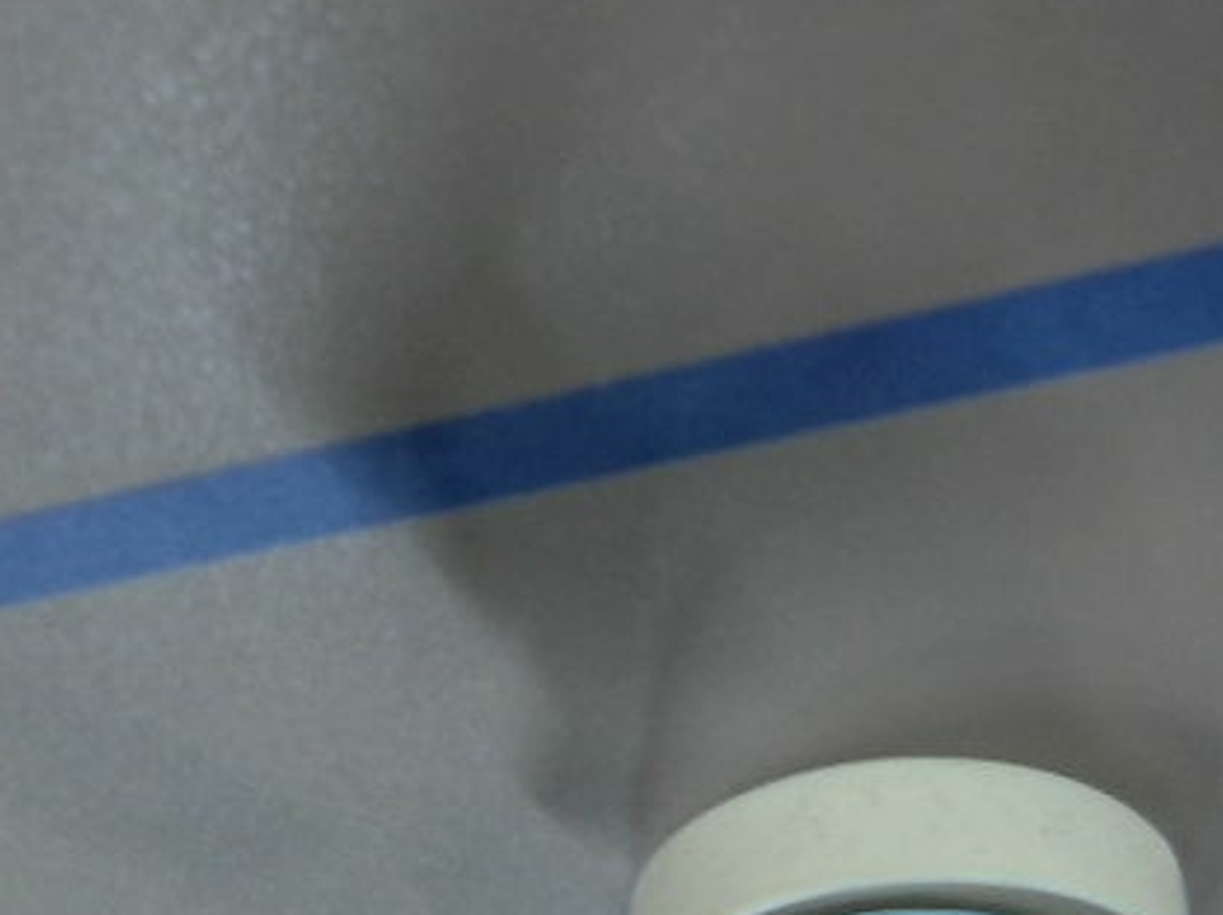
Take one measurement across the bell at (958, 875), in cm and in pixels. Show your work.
Actual size ≈ 6.1 cm
Edge pixels: (640, 875), (1180, 875)
Size in the image = 1180 - 640 = 540 px
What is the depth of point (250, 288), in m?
0.115
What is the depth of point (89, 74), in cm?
10.3
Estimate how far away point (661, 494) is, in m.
0.132
